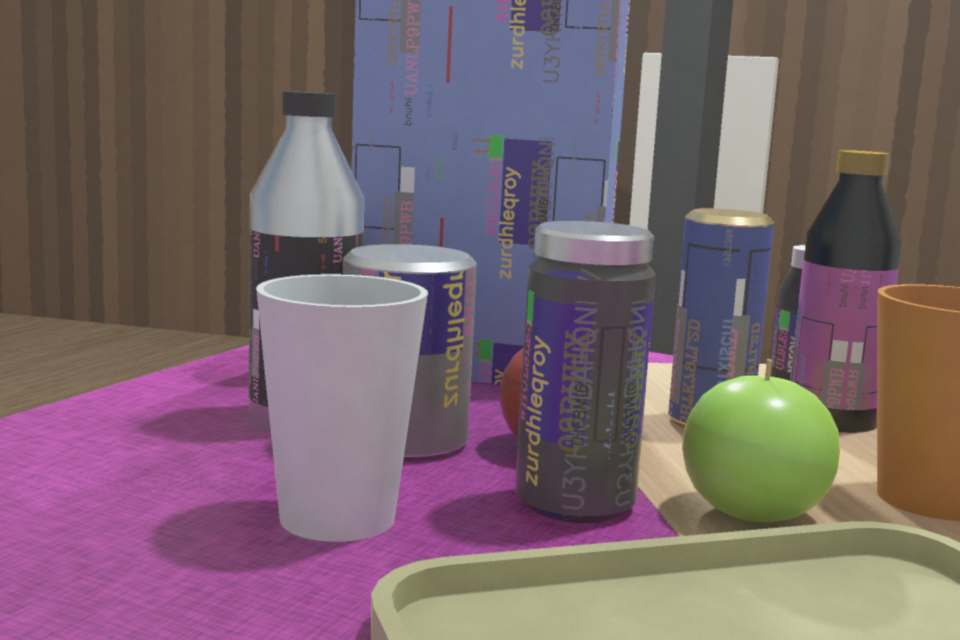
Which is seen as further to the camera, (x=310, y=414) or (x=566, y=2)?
(x=566, y=2)

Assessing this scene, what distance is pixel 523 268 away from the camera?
74.9cm

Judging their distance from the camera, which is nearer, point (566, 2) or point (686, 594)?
point (686, 594)

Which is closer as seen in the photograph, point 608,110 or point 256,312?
point 256,312

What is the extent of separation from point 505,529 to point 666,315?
1604 millimetres

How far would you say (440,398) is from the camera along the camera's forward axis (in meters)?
0.60

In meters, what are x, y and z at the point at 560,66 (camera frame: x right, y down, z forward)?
(0.052, -0.164, 0.717)

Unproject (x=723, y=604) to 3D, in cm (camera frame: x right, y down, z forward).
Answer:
(9.8, 11.5, 45.0)

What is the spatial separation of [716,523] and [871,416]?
213mm

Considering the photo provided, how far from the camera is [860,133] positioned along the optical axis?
3641 mm

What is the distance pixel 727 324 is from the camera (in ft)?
2.18

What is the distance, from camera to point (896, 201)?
3.66 m

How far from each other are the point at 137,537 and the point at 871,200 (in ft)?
1.53

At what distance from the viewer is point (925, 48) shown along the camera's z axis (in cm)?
355.1

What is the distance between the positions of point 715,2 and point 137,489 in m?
1.67

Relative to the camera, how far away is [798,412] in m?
0.52

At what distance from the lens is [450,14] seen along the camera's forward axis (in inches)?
28.61
